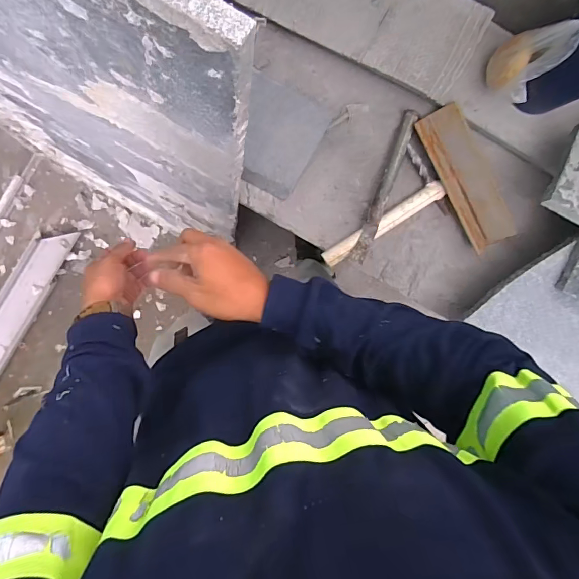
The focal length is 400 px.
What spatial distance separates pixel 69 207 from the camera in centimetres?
130.8

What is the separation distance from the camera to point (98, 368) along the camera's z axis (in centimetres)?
41.3

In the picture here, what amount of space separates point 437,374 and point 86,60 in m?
0.400

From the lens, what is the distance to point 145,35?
236 mm

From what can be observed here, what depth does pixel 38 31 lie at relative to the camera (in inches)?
12.16

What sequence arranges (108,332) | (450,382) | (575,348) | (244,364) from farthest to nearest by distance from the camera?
(575,348) > (108,332) > (244,364) > (450,382)

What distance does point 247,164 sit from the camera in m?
0.580

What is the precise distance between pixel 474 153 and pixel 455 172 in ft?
0.121

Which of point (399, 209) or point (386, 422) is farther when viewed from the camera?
point (399, 209)

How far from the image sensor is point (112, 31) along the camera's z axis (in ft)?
0.826

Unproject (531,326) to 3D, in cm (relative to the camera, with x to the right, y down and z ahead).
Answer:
(33.4, 4.7, 55.6)

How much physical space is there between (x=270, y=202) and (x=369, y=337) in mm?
315

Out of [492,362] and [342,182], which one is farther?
[342,182]

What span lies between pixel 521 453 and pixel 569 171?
38.1 cm

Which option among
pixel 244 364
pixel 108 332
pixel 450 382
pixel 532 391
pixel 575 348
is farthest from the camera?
pixel 575 348

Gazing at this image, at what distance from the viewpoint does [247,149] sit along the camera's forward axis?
1.882 ft

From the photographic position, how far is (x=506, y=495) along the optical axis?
24.4 cm

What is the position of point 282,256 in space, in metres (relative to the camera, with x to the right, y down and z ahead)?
(-0.021, -0.122, 1.353)

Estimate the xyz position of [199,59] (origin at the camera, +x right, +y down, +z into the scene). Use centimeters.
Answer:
(-5.5, -14.2, 23.2)

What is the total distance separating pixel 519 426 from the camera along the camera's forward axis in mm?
287

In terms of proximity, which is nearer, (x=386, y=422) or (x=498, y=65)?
(x=386, y=422)

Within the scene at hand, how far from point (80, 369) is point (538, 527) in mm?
384

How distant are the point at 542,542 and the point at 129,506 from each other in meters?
0.244
